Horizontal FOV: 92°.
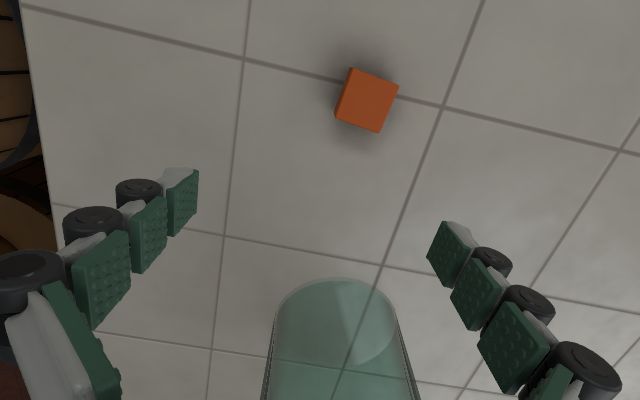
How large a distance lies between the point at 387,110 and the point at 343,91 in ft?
0.157

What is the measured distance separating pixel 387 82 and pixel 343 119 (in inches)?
2.13

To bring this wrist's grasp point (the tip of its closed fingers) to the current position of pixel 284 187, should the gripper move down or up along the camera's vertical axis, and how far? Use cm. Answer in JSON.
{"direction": "up", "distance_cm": 2.3}

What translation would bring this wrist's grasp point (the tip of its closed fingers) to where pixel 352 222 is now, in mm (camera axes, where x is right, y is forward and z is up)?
(42, 251, -22)

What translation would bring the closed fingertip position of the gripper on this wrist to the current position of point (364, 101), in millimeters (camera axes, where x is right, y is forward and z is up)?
(44, 155, 105)

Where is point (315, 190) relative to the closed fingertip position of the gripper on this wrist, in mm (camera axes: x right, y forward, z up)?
(-6, 232, 19)

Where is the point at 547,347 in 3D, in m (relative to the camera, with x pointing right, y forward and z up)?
(0.064, 0.086, -0.041)

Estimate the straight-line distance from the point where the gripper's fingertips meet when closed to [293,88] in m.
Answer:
0.224

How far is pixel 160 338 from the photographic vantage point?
1.606 feet

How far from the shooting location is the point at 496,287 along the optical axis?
0.108m

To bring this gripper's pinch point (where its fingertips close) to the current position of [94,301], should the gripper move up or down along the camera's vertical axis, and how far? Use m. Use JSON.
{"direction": "down", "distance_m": 0.019}

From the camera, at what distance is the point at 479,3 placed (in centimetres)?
29.8

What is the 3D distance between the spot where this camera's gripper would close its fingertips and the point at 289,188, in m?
0.235

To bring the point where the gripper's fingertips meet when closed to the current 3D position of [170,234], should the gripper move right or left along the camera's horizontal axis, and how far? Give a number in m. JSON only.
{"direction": "left", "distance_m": 0.061}

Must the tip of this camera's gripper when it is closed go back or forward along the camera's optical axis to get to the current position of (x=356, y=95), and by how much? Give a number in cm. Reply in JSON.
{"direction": "forward", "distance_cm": 15.2}

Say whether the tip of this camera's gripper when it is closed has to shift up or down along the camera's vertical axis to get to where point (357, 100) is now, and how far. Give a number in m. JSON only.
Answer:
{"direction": "up", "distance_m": 0.106}

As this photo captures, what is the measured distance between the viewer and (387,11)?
301 millimetres

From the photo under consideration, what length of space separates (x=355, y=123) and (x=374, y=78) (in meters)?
0.046

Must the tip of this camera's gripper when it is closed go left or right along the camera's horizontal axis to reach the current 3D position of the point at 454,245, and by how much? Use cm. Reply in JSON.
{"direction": "right", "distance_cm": 5.9}

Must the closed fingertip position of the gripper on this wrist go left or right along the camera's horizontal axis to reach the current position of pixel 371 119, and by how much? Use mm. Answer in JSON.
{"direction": "right", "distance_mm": 52}
